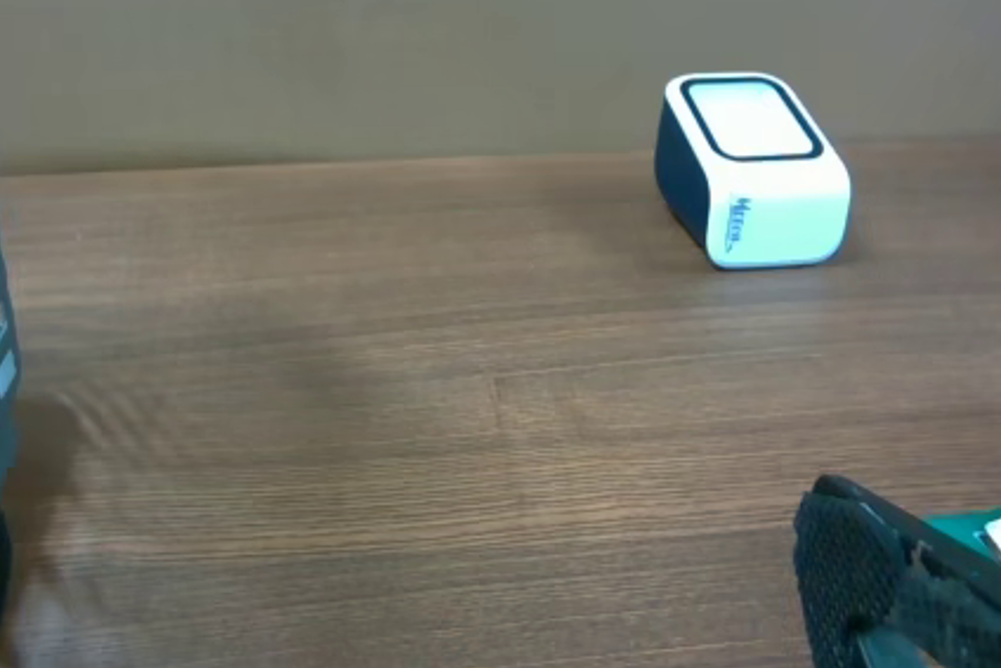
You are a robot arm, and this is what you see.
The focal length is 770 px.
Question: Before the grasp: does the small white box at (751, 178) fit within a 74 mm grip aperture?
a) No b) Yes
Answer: a

